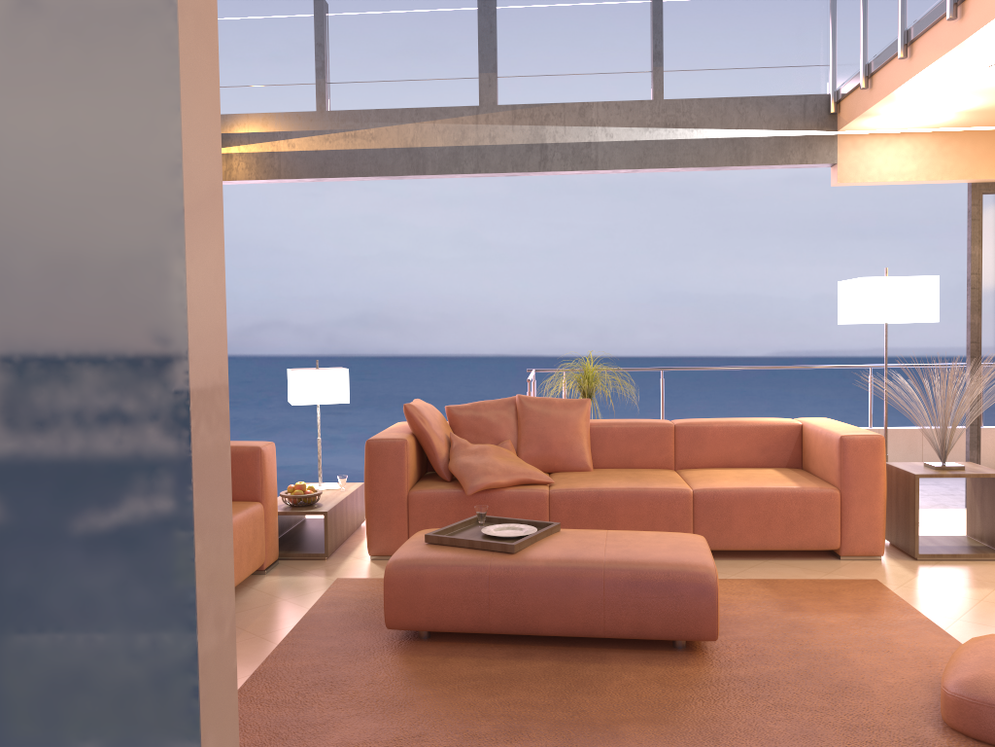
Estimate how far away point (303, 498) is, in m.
4.83
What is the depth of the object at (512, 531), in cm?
368.1
